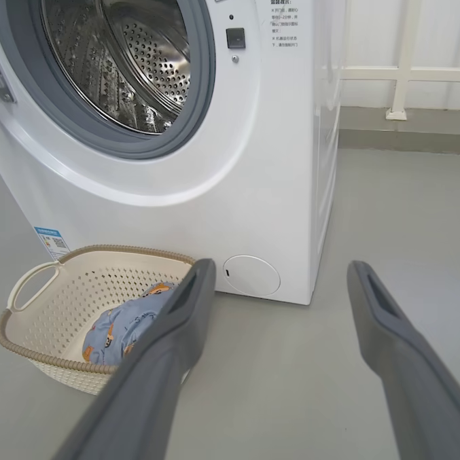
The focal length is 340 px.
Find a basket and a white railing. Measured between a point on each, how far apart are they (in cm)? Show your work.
Basket: pixel (103, 274), depth ≈ 62.3 cm
White railing: pixel (408, 73), depth ≈ 108.1 cm
Offset in the image plane ≈ 94.0 cm
Depth offset = 108.1 - 62.3 = 45.8 cm
Distance = √(offset in the image plane² + depth offset²) = √(94.0² + 45.8²) = 104.6 cm
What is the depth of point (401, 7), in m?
1.017
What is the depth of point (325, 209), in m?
0.694
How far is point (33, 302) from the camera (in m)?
0.526
